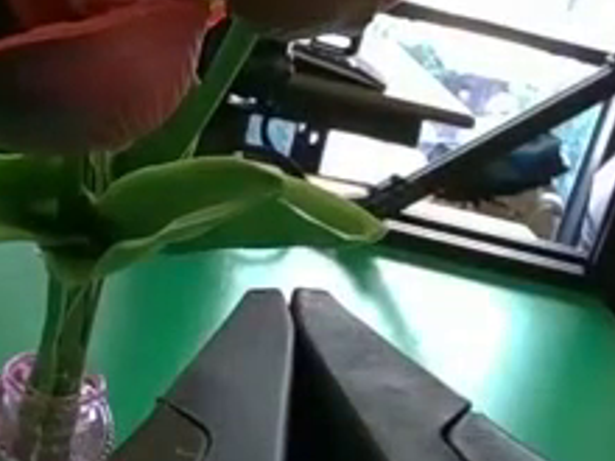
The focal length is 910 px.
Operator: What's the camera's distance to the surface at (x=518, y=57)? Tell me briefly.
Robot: 365.6 centimetres, roughly.
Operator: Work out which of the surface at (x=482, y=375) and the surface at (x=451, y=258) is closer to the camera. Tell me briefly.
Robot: The surface at (x=482, y=375), by the look of it.
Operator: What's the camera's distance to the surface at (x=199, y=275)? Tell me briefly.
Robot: It's roughly 62.0 centimetres from the lens.
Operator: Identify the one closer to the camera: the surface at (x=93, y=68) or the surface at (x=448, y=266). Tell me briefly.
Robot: The surface at (x=93, y=68).
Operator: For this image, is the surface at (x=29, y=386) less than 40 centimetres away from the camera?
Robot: Yes.
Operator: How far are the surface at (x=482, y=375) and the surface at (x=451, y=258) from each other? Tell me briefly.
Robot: It's about 21.4 centimetres.
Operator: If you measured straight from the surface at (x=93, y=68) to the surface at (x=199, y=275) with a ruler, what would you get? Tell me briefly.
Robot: About 47.0 centimetres, straight-line.
